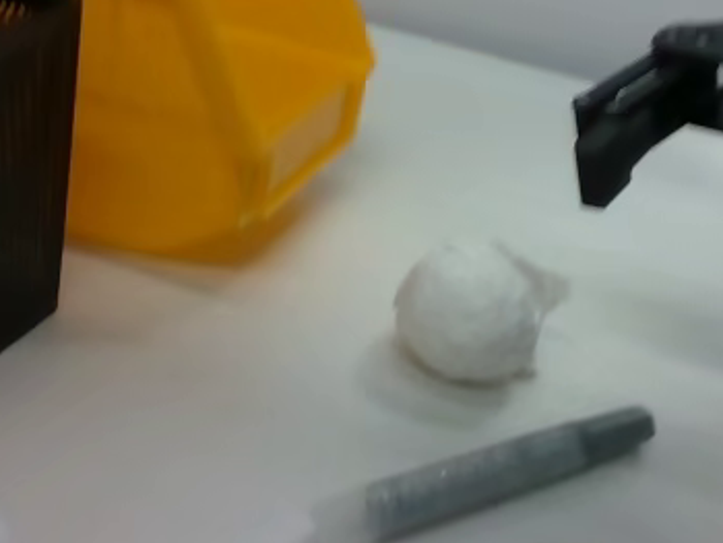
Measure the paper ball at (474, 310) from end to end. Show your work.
Real span ≈ 5.0 cm
Edges: (441, 377), (507, 246)
Span in pixels = √((507 - 441)² + (377 - 246)²) = 147 px
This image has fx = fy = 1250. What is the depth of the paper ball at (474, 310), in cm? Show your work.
Depth = focal length × real span / span in pixels = 1250 × 5.0 / 147 = 42.5 cm
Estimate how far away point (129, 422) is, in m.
0.372
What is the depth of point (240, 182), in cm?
44.2
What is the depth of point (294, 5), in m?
0.544
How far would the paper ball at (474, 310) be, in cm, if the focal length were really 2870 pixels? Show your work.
Depth = focal length × real span / span in pixels = 2870 × 5.0 / 147 = 97.6 cm
